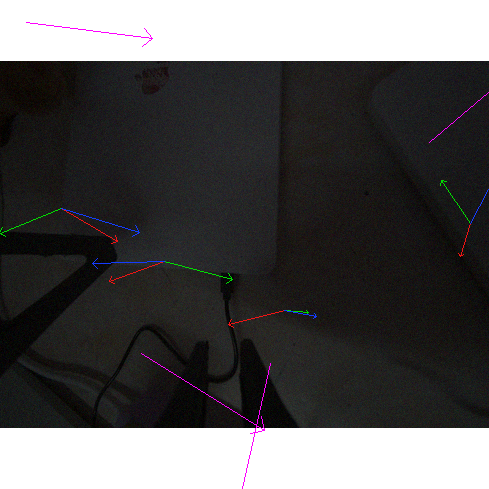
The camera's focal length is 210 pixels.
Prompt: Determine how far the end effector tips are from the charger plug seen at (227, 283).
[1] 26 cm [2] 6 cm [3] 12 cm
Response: 2

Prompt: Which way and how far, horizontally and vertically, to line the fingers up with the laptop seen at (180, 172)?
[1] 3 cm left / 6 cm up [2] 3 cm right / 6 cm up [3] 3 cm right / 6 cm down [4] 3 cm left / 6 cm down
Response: 1

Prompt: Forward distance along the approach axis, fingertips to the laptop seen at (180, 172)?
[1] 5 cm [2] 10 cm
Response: 2

